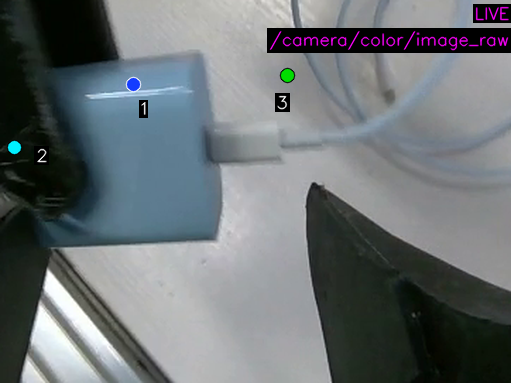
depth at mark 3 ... 30.6cm
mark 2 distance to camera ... 11.0cm
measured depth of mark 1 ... 11.0cm
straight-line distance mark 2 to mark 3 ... 21.5cm
